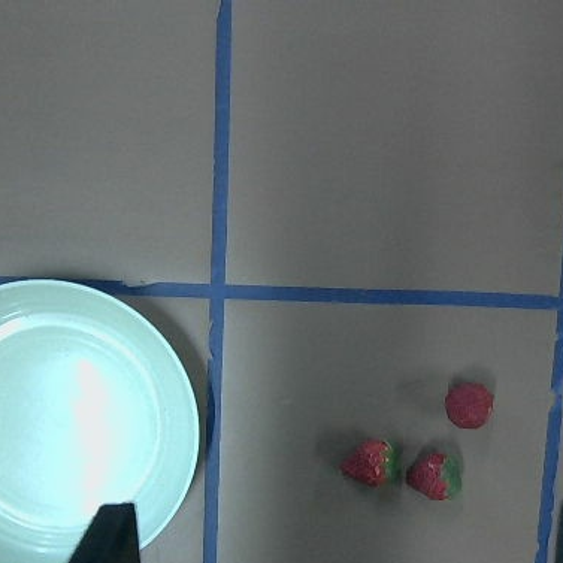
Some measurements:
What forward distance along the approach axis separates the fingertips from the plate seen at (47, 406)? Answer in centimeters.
Approx. 30.1 centimeters.

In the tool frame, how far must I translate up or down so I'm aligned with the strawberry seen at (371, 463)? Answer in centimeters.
Move 9.3 centimeters down.

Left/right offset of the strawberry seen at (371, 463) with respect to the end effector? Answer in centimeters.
Just about 3.1 centimeters to the right.

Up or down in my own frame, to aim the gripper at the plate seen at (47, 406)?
You'd move down.

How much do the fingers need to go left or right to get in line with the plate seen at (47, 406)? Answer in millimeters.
186 millimeters to the left or so.

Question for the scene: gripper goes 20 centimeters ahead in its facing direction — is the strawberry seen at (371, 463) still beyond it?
yes

